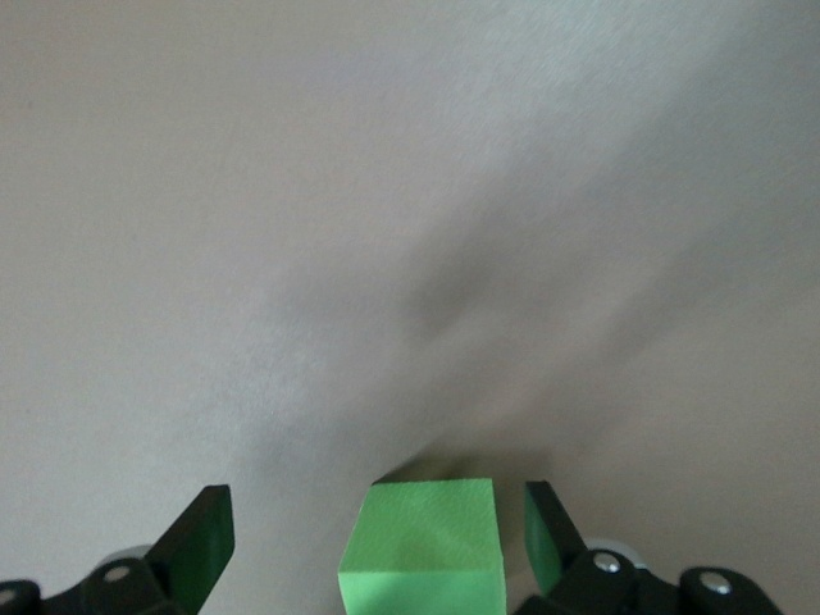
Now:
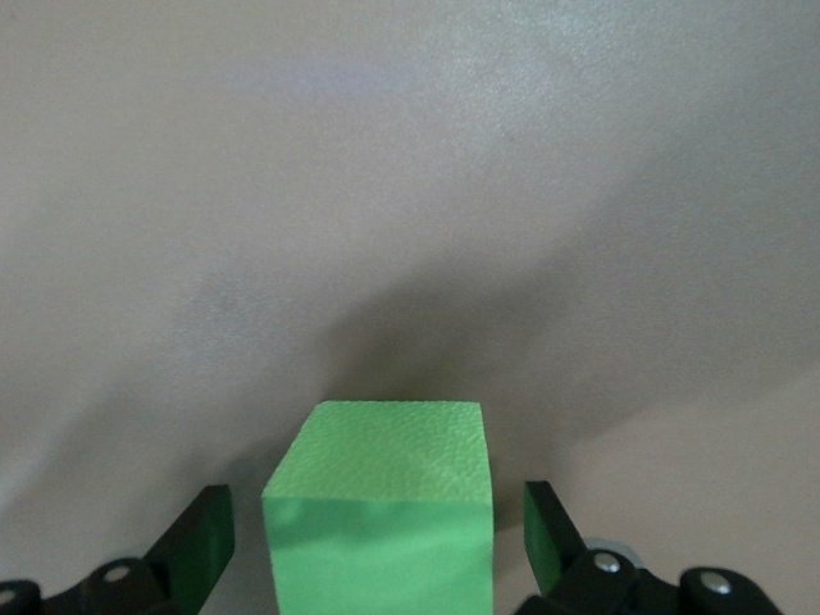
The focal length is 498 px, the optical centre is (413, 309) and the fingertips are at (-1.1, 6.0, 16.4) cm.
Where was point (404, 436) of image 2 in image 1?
[433, 515]
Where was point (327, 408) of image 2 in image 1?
[376, 491]
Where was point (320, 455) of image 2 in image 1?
[375, 535]
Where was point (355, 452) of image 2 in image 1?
[399, 532]
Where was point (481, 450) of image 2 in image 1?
[490, 525]
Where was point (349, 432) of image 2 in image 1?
[394, 513]
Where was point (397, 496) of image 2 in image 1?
[428, 569]
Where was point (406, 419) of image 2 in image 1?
[435, 499]
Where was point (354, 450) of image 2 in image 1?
[398, 530]
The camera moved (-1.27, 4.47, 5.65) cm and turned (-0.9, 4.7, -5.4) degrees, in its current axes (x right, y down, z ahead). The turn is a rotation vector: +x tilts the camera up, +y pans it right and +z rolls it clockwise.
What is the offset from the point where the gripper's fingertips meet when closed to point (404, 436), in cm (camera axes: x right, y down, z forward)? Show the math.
Same point in image 1: (433, 515)
Lens distortion: small
Without the rotation = (433, 515) rotated by (0.9, -4.7, 5.4) degrees = (373, 505)
Shift in y = 505 - 436 = 69 px
Pixels from centre = 505 - 309 = 196 px
Depth = (focal length * move down - pixels from centre * move ahead) / shift = (498 * 4.47 - 196 * 5.65) / 69 = (2226.06 - 1107.4) / 69 = 1118.66 / 69 = 16.2 cm
Right of the camera = (x - centre x) * depth / focal length = (404 - 413) * 16.2 / 498 = -0.3 cm
Down from the camera = (y - centre y) * depth / focal length = (436 - 309) * 16.2 / 498 = 4.1 cm
From the fingertips = (right, down, depth) - fingertips = (-0.3, 4.1, 16.2) - (-1.1, 6.0, 16.4) = (0.8, -1.9, -0.2) cm
Between the fingers? no
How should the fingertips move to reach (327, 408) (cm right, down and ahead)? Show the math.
Same point in image 1: (376, 491)
Lens distortion: small
Without the rotation = (376, 491) rotated by (0.9, -4.7, 5.4) degrees = (318, 478)
Shift in y = 478 - 408 = 70 px
Pixels from centre = 478 - 309 = 169 px
Depth = (focal length * move down - pixels from centre * move ahead) / shift = (498 * 4.47 - 169 * 5.65) / 70 = (2226.06 - 954.85) / 70 = 1271.21 / 70 = 18.2 cm
Right of the camera = (x - centre x) * depth / focal length = (327 - 413) * 18.2 / 498 = -3.1 cm
Down from the camera = (y - centre y) * depth / focal length = (408 - 309) * 18.2 / 498 = 3.6 cm
From the fingertips = (right, down, depth) - fingertips = (-3.1, 3.6, 18.2) - (-1.1, 6.0, 16.4) = (-2.0, -2.4, 1.8) cm
Between the fingers? no
